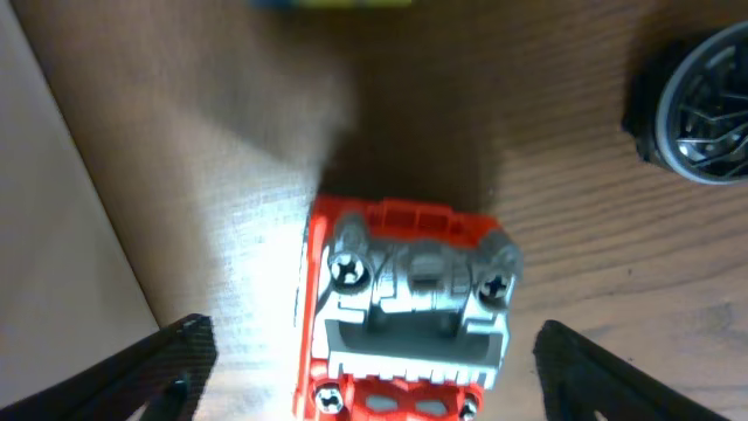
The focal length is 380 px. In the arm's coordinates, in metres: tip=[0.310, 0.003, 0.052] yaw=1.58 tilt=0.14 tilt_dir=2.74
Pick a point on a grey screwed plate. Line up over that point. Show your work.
Grey screwed plate: pixel (402, 291)
Spot straight below the gripper: (368, 334)
Gap right in the image ≈ 0.009 m
Gap up in the image ≈ 0.012 m
Image right, in the arm's axes = (cos(yaw), sin(yaw)) = (cos(1.58), sin(1.58)) = (-0.009, 1.000)
Image up, in the arm's axes = (-sin(yaw), cos(yaw)) = (-1.000, -0.009)
Move = gap right * image right + gap up * image up = 0.009 * (-0.009, 1.000) + 0.012 * (-1.000, -0.009) = (-0.012, 0.009) m
Goal = tip + move = (0.310, 0.003) + (-0.012, 0.009) = (0.298, 0.012) m
Length of the move = sqrt((-0.012)^2 + 0.009^2) = 0.015 m
Already lined up (within 0.02 m)? 0.015 < 0.02, so yes
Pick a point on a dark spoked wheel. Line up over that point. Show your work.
Dark spoked wheel: pixel (701, 105)
Spot straight below the gripper: (368, 334)
Gap right in the image ≈ 0.109 m
Gap up in the image ≈ 0.058 m
Image right, in the arm's axes = (cos(yaw), sin(yaw)) = (cos(1.58), sin(1.58)) = (-0.009, 1.000)
Image up, in the arm's axes = (-sin(yaw), cos(yaw)) = (-1.000, -0.009)
Move = gap right * image right + gap up * image up = 0.109 * (-0.009, 1.000) + 0.058 * (-1.000, -0.009) = (-0.059, 0.108) m
Goal = tip + move = (0.310, 0.003) + (-0.059, 0.108) = (0.251, 0.111) m
Length of the move = sqrt((-0.059)^2 + 0.108^2) = 0.123 m
Already lined up (within 0.02 m)? 0.123 >= 0.02, so no
